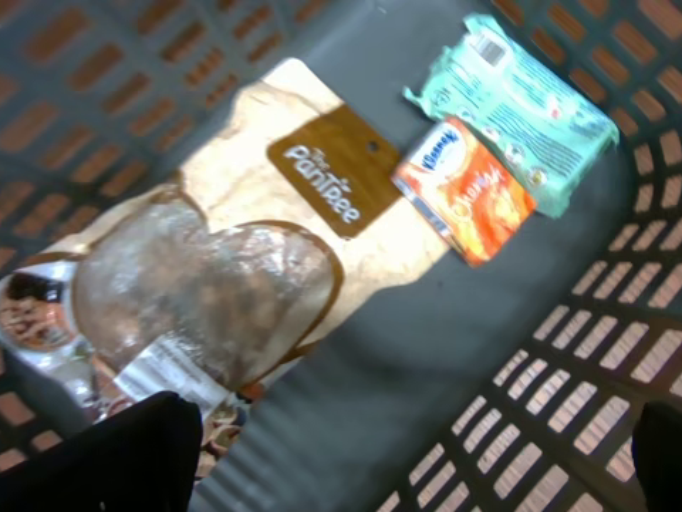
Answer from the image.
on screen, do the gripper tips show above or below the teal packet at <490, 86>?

below

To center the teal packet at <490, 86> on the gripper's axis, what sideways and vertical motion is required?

right 4.8 cm, then up 4.2 cm

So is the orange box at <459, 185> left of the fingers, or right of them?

right

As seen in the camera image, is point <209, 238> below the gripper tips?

no

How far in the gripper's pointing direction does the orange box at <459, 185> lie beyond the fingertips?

18.4 cm

